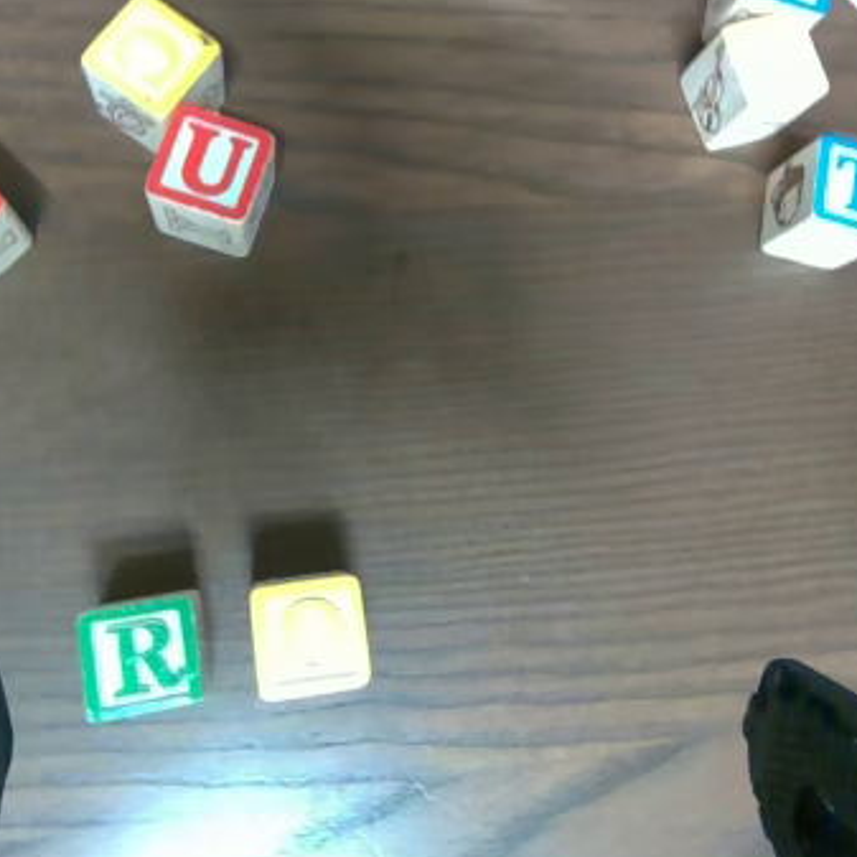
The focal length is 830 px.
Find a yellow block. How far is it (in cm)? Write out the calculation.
Pixel: (311, 654)
Edge pixels: (301, 581), (317, 694)
Apparent size = sqrt((317 - 301)**2 + (694 - 581)**2) = 114 px
Real size ~ 3.0 cm
Depth = focal length * real size / apparent size = 830 * 3.0 / 114 = 21.8 cm
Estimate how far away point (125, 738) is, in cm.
24.0
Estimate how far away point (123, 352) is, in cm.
25.5
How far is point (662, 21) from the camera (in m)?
0.301
